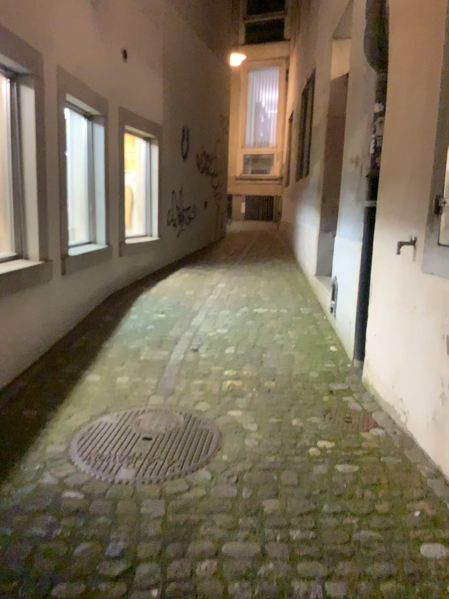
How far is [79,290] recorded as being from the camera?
160 inches

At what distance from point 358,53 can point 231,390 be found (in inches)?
94.7

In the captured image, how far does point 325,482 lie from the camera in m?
2.06

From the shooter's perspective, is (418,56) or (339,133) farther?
(339,133)

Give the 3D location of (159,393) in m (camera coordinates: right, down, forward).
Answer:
(-0.38, 0.58, 2.91)

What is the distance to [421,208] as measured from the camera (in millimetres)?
2342

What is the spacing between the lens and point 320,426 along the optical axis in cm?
254

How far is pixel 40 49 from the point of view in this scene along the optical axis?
3145mm

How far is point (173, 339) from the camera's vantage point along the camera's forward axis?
3.79 metres

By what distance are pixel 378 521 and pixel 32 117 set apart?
9.72 ft

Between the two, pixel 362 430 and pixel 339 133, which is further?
pixel 339 133

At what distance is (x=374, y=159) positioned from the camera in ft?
9.48

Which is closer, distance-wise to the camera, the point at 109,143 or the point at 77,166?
the point at 77,166

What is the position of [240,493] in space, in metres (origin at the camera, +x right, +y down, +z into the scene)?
(0.07, 0.79, 1.97)

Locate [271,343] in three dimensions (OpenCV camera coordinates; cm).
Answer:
(35, 38, 370)

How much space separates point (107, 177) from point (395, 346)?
3305 millimetres

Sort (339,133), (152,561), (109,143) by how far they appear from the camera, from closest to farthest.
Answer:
1. (152,561)
2. (339,133)
3. (109,143)

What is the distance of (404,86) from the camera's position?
2.43m

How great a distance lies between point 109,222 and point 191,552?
146 inches

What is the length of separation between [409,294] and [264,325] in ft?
5.86

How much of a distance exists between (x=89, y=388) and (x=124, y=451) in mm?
750

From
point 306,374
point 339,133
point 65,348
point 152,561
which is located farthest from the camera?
point 339,133

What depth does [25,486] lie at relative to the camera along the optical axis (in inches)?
79.1
